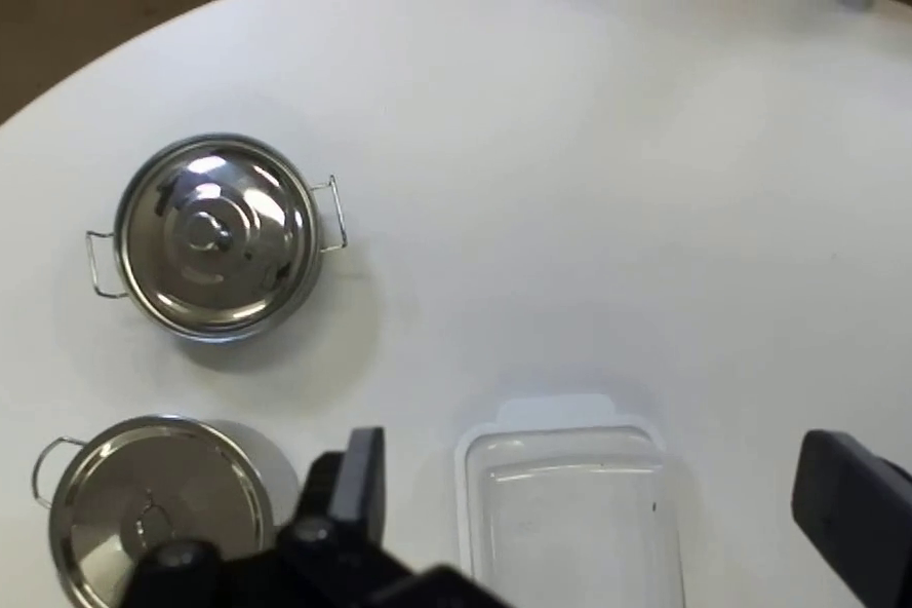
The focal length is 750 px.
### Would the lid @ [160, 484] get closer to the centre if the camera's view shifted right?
no

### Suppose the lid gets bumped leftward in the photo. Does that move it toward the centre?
no

